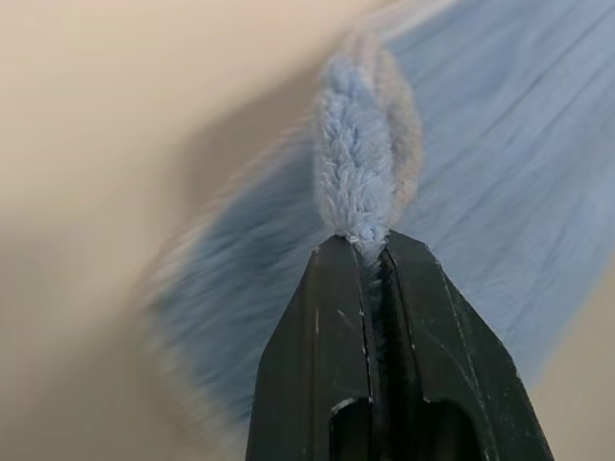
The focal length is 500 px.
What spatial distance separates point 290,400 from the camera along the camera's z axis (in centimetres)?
6.0

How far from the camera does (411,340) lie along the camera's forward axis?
6.5 centimetres

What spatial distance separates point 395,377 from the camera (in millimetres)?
68

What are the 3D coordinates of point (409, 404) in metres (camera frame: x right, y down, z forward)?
(0.013, 0.022, 0.062)

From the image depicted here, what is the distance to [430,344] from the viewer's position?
0.213ft

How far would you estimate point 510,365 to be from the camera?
6.5 cm

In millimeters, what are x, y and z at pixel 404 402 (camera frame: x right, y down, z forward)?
(12, 22, 64)

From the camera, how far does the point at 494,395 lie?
0.061 meters

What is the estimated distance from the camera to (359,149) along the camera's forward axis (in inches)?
3.43

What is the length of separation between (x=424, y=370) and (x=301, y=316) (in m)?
0.018

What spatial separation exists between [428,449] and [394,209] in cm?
4.1

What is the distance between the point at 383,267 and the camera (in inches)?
3.13

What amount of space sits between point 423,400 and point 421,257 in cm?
2.5

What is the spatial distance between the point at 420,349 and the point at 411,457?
0.046 feet

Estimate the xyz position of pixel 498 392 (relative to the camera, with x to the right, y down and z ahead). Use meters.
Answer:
(0.024, 0.020, 0.061)

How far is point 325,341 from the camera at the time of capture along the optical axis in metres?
0.065
